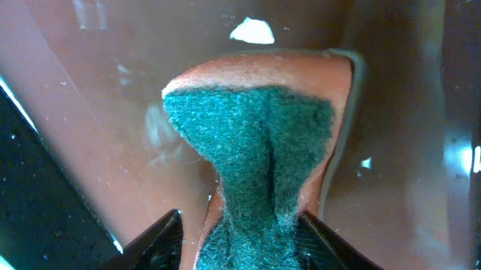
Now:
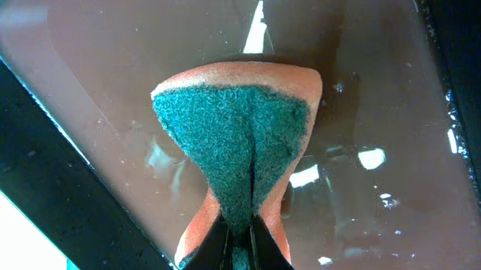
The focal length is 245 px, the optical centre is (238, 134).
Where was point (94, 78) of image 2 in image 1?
[53, 32]
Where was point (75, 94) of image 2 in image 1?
[26, 49]
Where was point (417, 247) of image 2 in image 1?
out of view
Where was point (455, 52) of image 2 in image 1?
out of view
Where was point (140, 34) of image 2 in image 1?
out of view
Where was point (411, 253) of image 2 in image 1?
out of view
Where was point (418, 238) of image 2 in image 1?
out of view
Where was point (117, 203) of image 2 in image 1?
[71, 187]
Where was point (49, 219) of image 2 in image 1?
out of view
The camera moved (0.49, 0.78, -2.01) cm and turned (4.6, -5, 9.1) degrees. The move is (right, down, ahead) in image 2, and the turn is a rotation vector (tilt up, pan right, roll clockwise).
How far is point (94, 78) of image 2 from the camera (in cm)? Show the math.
Match in image 1: (53, 32)
Lens distortion: small
Corrected for the turn = (53, 32) rotated by (-4.6, 5, -9.1) degrees = (77, 86)
Shift in x = 77 - 94 = -17 px
Pixels from centre = 77 - 238 = -161 px
Depth = (focal length * move right - pixels from centre * move ahead) / shift = (245 * 0.49 - (-161) * (-2.01)) / (-17) = (120.05 - 323.61) / (-17) = -203.56 / (-17) = 12.0 cm
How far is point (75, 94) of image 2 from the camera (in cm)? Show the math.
Match in image 1: (26, 49)
Lens distortion: small
Corrected for the turn = (26, 49) rotated by (-4.6, 5, -9.1) degrees = (56, 105)
Shift in x = 56 - 75 = -19 px
Pixels from centre = 56 - 238 = -182 px
Depth = (focal length * move right - pixels from centre * move ahead) / shift = (245 * 0.49 - (-182) * (-2.01)) / (-19) = (120.05 - 365.82) / (-19) = -245.77 / (-19) = 12.9 cm
